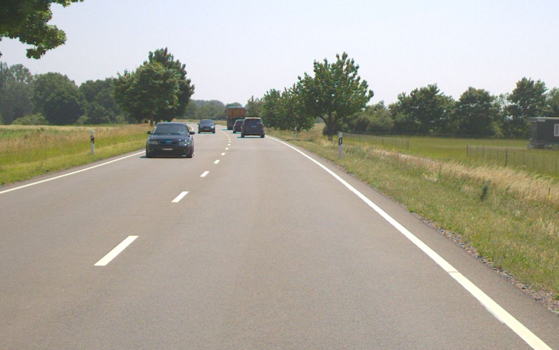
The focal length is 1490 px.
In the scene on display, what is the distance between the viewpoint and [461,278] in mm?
14307

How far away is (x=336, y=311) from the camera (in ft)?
38.8

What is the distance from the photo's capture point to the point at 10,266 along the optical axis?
49.1 feet

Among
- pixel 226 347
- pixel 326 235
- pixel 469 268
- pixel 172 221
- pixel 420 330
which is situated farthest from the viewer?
pixel 172 221

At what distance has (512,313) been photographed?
11.7m

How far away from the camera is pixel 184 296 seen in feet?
41.4

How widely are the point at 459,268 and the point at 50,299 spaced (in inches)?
187

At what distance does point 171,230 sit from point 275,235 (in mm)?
1450

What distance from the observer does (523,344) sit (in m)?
10.3

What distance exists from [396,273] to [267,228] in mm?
5925

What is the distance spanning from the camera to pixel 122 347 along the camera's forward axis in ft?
32.4

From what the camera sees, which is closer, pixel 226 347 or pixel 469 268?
pixel 226 347

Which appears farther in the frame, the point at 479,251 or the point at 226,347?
the point at 479,251

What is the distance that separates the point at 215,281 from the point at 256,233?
5603mm

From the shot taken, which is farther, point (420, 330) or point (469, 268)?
point (469, 268)

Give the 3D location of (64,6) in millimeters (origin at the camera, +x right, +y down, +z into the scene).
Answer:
(-6003, -4663, 41771)

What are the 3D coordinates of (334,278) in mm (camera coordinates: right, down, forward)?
(518, 976, 14162)

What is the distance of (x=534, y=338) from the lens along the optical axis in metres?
10.5

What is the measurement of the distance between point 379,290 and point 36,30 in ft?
103

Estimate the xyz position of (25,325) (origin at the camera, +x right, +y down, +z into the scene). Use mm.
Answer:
(-1846, 1080, 10905)

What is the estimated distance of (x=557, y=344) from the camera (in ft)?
33.6

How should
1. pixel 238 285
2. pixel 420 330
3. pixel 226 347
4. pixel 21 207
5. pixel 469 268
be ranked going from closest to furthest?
pixel 226 347 < pixel 420 330 < pixel 238 285 < pixel 469 268 < pixel 21 207

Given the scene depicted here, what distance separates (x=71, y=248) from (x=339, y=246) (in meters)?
3.13
